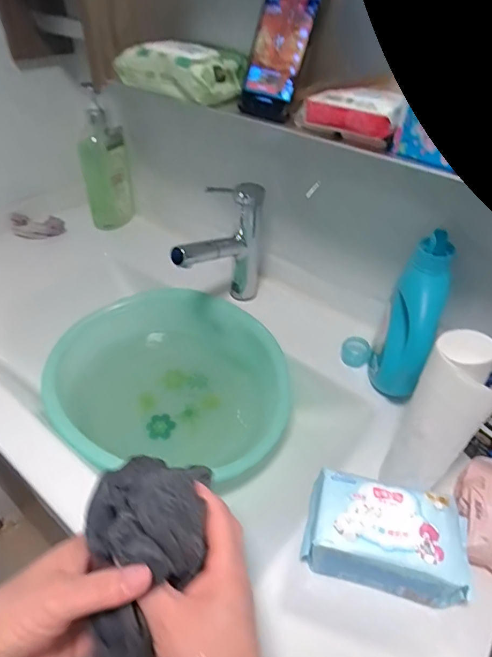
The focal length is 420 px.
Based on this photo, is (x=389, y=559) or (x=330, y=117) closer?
(x=389, y=559)

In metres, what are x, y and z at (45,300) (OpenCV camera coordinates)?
(-0.407, -0.058, 0.861)

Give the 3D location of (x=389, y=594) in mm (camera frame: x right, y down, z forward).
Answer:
(139, 258, 413)

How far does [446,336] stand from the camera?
426mm

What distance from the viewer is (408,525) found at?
0.40 metres

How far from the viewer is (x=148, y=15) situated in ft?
2.05

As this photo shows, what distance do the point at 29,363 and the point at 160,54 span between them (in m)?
0.62

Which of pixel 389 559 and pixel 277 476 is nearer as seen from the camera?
pixel 389 559

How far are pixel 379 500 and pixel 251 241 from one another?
0.44m

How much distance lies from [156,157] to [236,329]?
0.40 meters

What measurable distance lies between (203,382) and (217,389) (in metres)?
0.03

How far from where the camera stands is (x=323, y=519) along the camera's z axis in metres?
0.41

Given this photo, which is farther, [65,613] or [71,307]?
[71,307]

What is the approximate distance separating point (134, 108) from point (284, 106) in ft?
1.31

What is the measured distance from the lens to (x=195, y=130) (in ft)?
2.62

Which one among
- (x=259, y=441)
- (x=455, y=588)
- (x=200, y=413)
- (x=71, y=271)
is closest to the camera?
(x=455, y=588)

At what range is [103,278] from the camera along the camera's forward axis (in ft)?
2.98

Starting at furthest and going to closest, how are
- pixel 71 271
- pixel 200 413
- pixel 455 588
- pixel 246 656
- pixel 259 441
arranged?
pixel 71 271, pixel 200 413, pixel 259 441, pixel 455 588, pixel 246 656

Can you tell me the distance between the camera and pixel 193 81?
53.6 centimetres

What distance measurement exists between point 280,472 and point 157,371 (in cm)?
28.0

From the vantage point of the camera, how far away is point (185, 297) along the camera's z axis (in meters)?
0.77

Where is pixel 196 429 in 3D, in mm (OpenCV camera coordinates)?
(-79, 161, 679)

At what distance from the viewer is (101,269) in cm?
89.7
